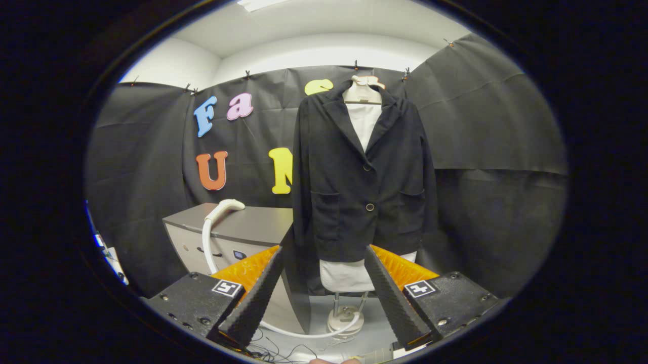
> What is the depth value of the grey cabinet seen at 238,228?
42.1 cm
> Compute the norm of the vector from the white dress form seen at 363,119 to the dark jacket seen at 362,177.
21.0 cm
> Which is nearer to the camera, would you say: the white dress form seen at 363,119 or the surface at 451,146?
The white dress form seen at 363,119
> At what distance from the camera does the surface at 269,228 appear?
44.8 cm
> In terms of depth, which comes first from the camera: the surface at 237,209 or the surface at 214,247?
The surface at 214,247
> What depth would a depth sensor at the camera report for the surface at 280,244?
36.5 cm
> The dark jacket seen at 362,177 vs the surface at 203,124, which is nearer the lens?
The dark jacket seen at 362,177
> From the grey cabinet seen at 238,228, how far is the surface at 269,228?
10.1 cm
